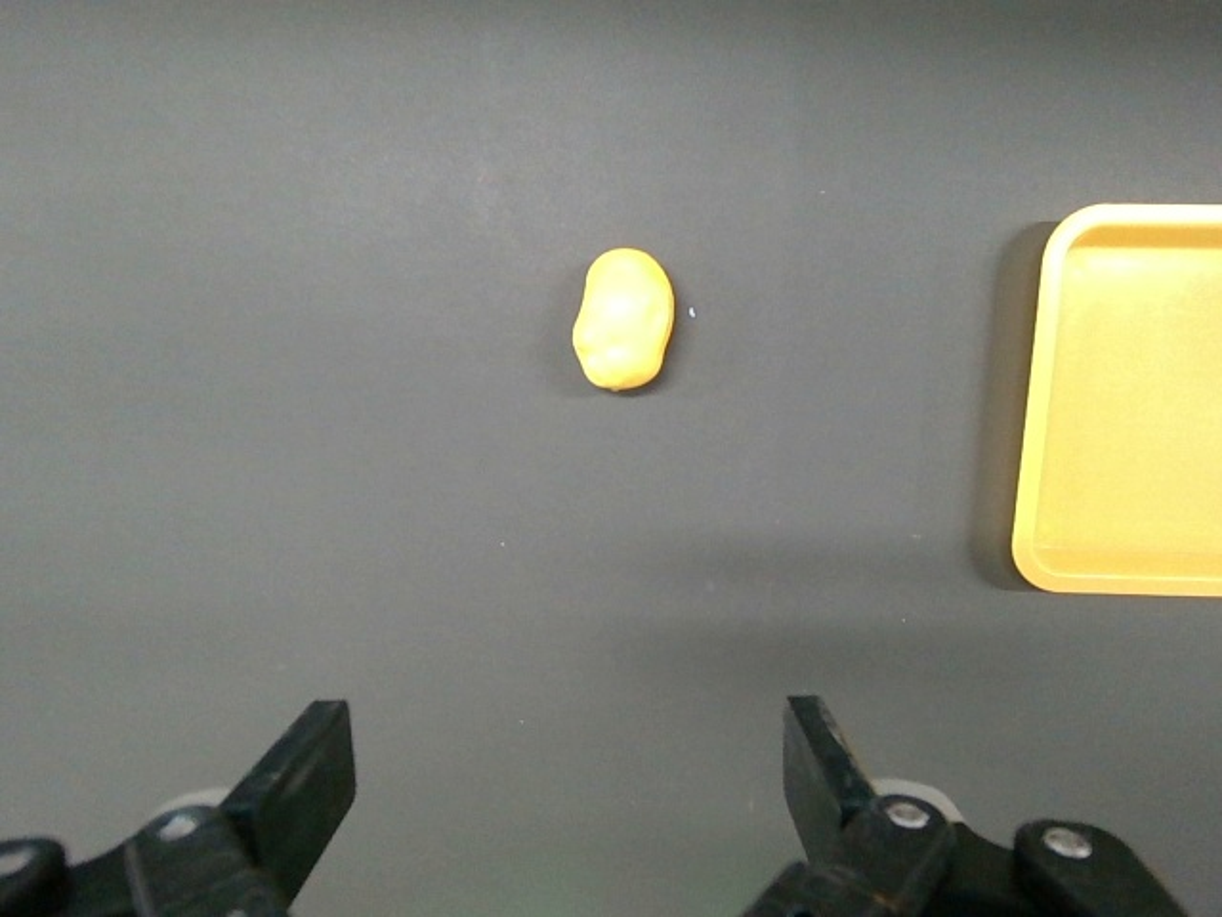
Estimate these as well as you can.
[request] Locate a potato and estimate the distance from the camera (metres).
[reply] (621, 321), 0.484 m
